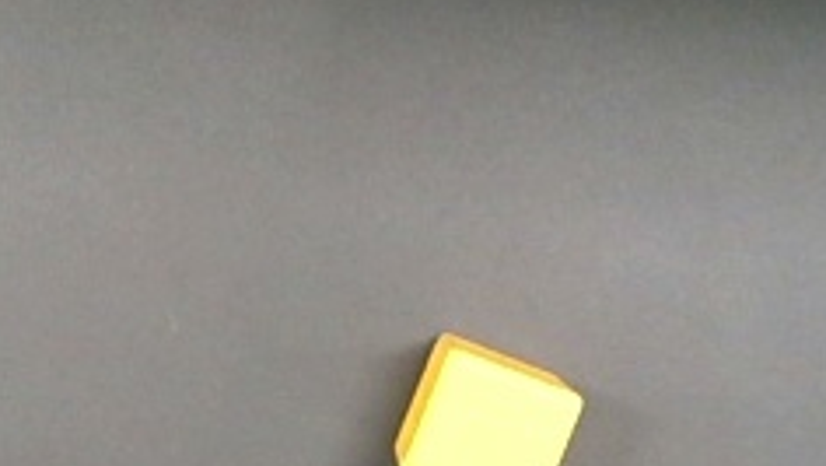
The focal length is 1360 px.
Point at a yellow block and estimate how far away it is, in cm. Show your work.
Location: (491, 422)
Edges: (415, 402), (561, 460)
Span in pixels = sqrt((561 - 415)**2 + (460 - 402)**2) = 157 px
Real span ~ 5.4 cm
Depth = focal length * real span / span in pixels = 1360 * 5.4 / 157 = 46.8 cm
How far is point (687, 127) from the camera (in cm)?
50.3
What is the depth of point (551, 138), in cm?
50.4
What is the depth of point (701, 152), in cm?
50.5
